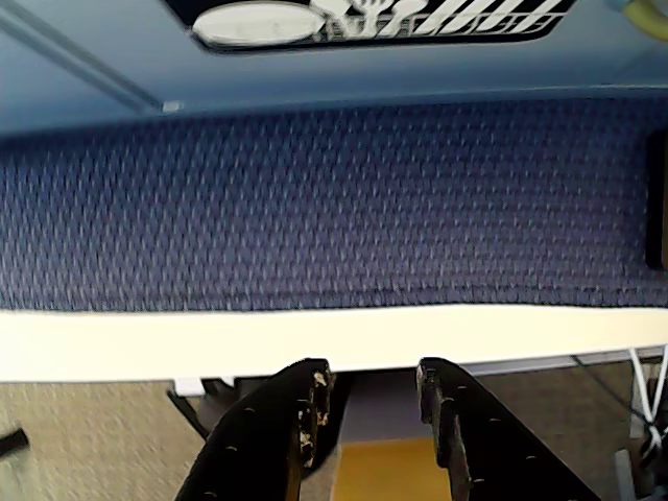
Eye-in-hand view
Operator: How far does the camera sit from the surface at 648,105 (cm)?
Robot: roughly 31.9cm
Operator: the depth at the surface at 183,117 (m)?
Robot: roughly 0.323m
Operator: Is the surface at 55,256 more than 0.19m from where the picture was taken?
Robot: yep
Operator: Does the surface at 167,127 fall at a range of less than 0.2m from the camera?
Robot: nope
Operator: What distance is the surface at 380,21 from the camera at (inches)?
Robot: roughly 9.0in
